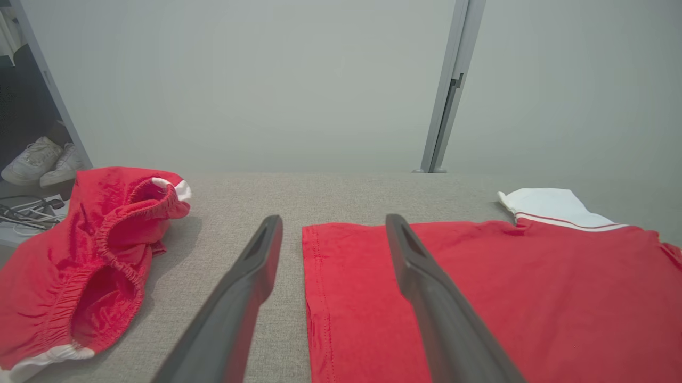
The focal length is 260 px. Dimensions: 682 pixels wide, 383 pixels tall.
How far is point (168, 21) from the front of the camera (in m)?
0.549

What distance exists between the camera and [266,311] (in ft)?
0.733

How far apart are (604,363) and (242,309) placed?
28.2 centimetres

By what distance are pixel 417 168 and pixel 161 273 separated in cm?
68.5

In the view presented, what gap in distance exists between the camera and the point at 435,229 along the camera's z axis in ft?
1.000

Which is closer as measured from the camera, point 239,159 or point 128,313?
point 128,313

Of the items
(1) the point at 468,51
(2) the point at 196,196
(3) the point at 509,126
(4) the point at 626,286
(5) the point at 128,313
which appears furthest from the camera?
(3) the point at 509,126

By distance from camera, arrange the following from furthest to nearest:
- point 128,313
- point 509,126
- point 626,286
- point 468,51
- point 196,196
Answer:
point 509,126, point 468,51, point 196,196, point 626,286, point 128,313

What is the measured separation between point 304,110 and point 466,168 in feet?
1.668

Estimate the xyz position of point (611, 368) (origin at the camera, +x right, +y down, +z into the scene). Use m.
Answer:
(0.211, 0.129, 0.189)

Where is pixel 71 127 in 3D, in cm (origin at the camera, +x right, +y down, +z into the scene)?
(-71.5, -20.1, 65.7)

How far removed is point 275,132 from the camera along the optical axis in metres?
0.697

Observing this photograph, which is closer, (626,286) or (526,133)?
(626,286)

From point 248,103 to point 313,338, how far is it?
614mm

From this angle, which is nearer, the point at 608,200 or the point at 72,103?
the point at 608,200

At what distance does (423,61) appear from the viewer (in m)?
0.620

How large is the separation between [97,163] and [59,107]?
0.537 ft

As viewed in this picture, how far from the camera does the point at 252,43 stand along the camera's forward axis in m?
0.583

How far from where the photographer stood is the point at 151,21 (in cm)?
54.6

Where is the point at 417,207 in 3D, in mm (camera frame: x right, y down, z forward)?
(106, 6, 361)

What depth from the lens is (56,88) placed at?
1.989 ft

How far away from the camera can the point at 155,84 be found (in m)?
0.617

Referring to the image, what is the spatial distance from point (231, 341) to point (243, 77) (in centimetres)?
68.5
